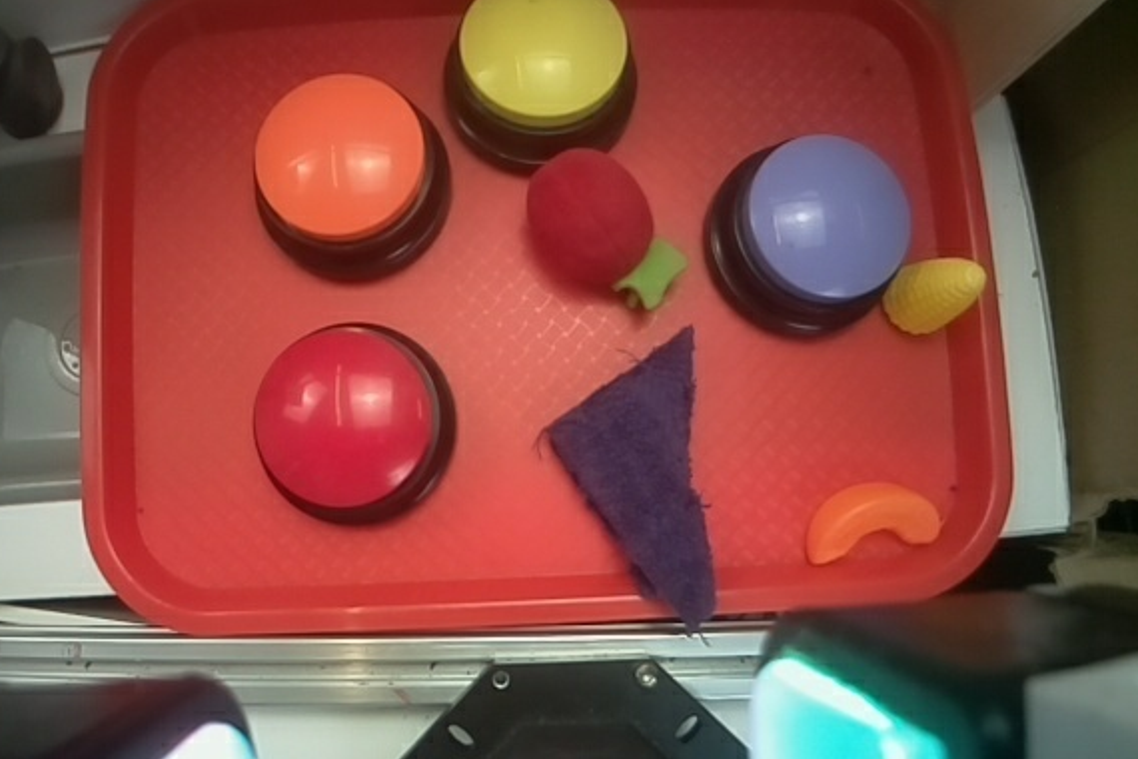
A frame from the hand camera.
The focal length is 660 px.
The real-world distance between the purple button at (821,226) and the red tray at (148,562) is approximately 32.0 cm.
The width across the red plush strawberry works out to 4.5 cm.
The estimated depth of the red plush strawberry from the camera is 25.8 cm.
